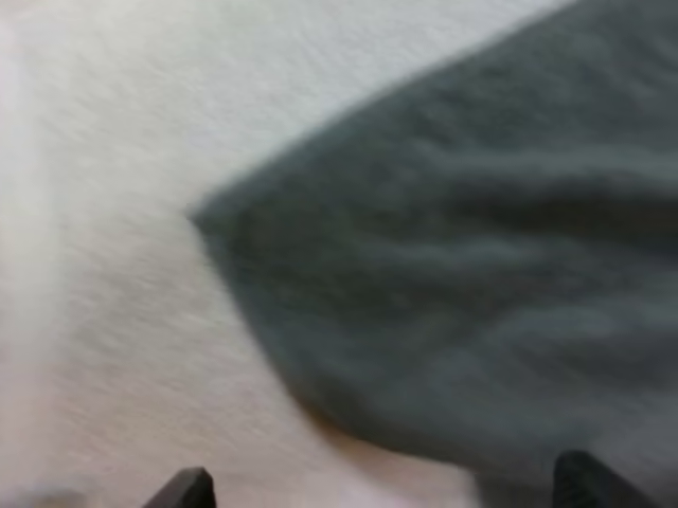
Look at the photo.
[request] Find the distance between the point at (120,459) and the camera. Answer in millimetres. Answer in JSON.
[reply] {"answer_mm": 267}
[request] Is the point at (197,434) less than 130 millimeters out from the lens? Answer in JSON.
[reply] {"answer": false}
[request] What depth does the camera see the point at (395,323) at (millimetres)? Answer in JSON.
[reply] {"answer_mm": 252}
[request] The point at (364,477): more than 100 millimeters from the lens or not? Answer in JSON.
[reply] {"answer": true}
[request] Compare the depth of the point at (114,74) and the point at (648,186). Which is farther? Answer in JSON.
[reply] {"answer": "point at (114,74)"}
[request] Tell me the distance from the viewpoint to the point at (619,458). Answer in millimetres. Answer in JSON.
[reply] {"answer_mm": 227}
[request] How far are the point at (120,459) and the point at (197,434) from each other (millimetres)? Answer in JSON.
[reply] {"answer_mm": 33}
